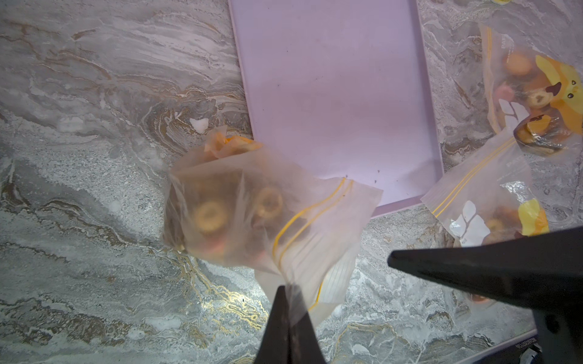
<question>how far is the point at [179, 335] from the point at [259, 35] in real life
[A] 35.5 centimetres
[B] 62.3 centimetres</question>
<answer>[A] 35.5 centimetres</answer>
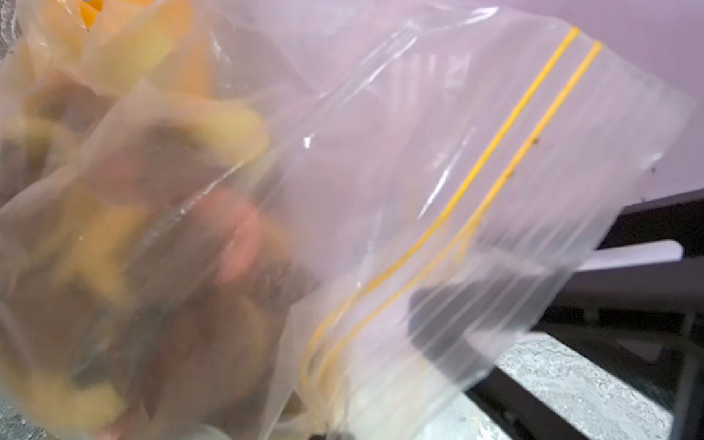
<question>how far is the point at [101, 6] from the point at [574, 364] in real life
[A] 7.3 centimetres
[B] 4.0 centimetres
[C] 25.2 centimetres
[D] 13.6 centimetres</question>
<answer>[C] 25.2 centimetres</answer>
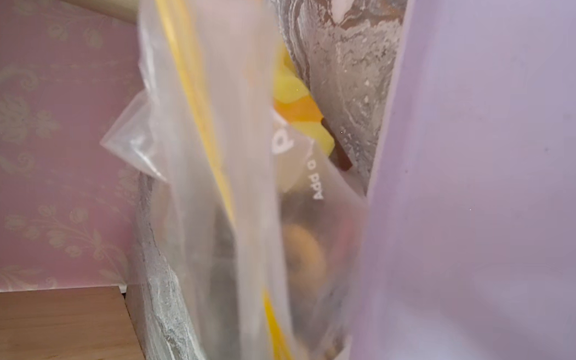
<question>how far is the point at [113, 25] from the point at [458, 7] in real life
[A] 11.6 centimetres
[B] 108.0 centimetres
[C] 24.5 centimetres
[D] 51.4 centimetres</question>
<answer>[D] 51.4 centimetres</answer>
